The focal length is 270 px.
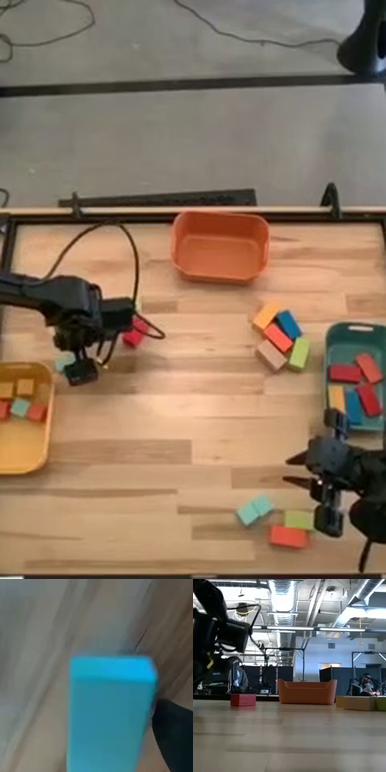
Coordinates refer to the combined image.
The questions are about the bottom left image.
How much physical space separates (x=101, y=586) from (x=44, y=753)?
87 millimetres

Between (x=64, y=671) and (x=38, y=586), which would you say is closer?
(x=38, y=586)

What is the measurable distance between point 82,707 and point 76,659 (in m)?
0.02

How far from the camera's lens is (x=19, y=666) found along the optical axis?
10.3 centimetres

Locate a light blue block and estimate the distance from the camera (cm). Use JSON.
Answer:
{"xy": [110, 719], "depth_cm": 10.1}

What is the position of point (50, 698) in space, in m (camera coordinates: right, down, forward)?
(-0.020, 0.010, 0.113)

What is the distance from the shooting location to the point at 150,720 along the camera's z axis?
0.419ft

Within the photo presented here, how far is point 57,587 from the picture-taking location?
87mm

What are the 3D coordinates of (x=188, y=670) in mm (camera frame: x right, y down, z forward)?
(35, -2, 114)

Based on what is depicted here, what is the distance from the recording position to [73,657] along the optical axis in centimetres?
10.2

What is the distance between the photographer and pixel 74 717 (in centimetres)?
9.9

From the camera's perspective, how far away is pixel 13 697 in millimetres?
111

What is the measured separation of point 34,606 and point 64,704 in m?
0.05

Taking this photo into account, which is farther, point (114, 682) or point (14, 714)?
point (14, 714)

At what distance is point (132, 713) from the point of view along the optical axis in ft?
0.33

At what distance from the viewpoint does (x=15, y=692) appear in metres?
0.11

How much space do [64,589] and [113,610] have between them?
19 mm

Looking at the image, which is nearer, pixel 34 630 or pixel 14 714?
pixel 34 630
